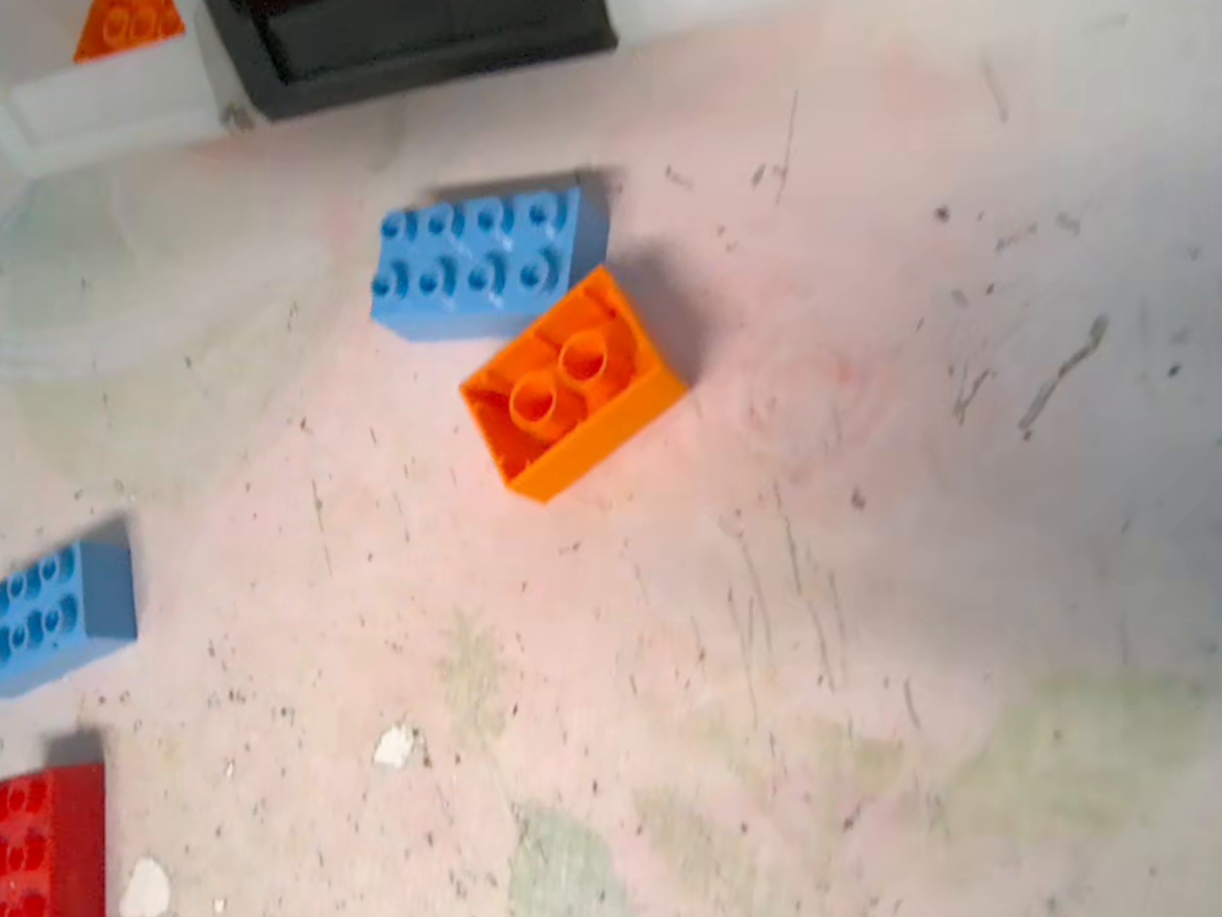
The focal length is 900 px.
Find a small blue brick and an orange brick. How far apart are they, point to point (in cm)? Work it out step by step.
Small blue brick: at (491, 259), depth ≈ 24.0 cm
Orange brick: at (580, 382), depth ≈ 22.4 cm
Difference across the image ≈ 4.0 cm
Depth difference = 24.0 − 22.4 = 1.6 cm
Total distance = √(difference across the image² + depth difference²) = √(4.0² + 1.6²) = 4.3 cm
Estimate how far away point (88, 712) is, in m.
0.30
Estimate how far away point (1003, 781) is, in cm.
18.6
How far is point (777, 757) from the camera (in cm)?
20.6
